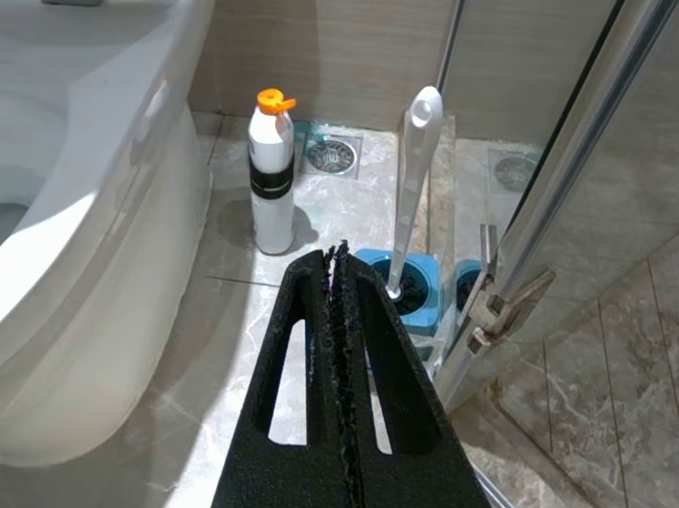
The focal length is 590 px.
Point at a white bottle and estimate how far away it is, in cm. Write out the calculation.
Location: (270, 176)
Opposite edges: (248, 171), (294, 171)
Span in pixels = 294 − 248 = 46 px
Physical span ≈ 5.5 cm
Distance = focal length × physical span / span in pixels = 590 × 5.5 / 46 = 70.5 cm
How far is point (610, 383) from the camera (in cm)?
69.6
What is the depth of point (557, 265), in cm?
43.1
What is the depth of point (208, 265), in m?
0.844
